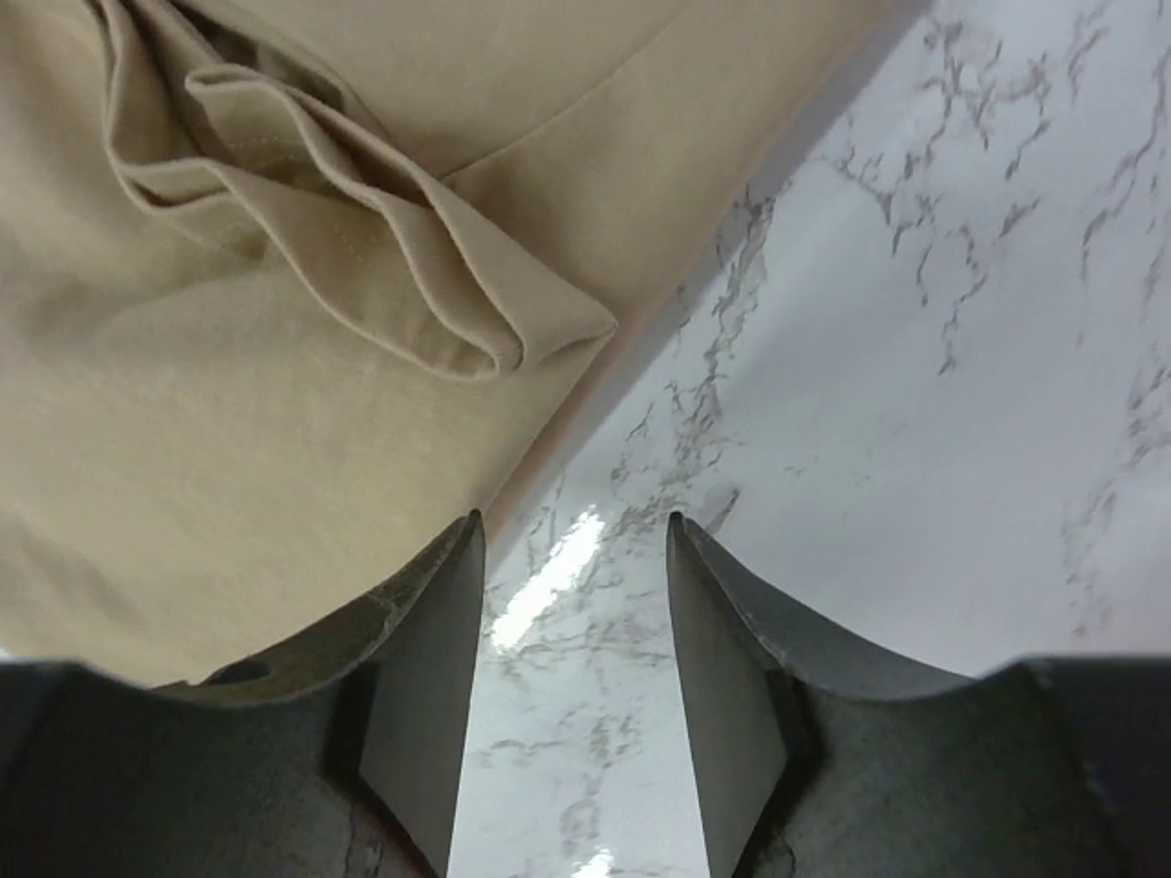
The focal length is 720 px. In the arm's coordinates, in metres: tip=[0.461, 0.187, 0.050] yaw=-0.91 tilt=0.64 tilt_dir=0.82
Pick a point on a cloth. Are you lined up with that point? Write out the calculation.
Cloth: pixel (275, 421)
Where the gripper would land if it went straight down: (589, 491)
Offset right in the image ≈ -0.063 m
Offset up in the image ≈ 0.023 m
Image right, in the arm's axes = (cos(yaw), sin(yaw)) = (cos(-0.91), sin(-0.91)) = (0.614, -0.790)
Image up, in the arm's axes = (-sin(yaw), cos(yaw)) = (0.790, 0.614)
Move = offset right * image right + offset up * image up = -0.063 * (0.614, -0.790) + 0.023 * (0.790, 0.614) = (-0.021, 0.064) m
Goal = tip + move = (0.461, 0.187) + (-0.021, 0.064) = (0.440, 0.251) m
Length of the move = sqrt((-0.021)^2 + 0.064^2) = 0.067 m
Lined up (within 0.02 m)? 0.067 >= 0.02, so no
